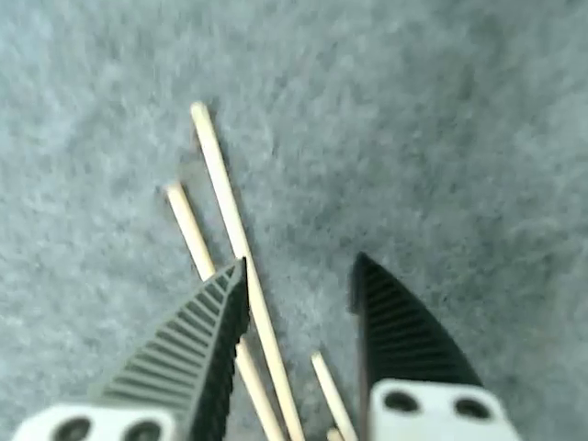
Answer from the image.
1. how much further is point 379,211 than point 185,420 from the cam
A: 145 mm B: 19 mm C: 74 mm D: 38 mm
C
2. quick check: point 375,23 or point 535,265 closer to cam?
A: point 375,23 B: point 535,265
A
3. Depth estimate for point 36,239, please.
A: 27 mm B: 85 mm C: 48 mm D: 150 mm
D
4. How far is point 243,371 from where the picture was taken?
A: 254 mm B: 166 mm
B
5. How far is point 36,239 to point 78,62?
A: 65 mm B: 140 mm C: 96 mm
A
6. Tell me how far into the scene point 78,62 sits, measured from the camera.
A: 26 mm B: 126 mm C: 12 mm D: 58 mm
B
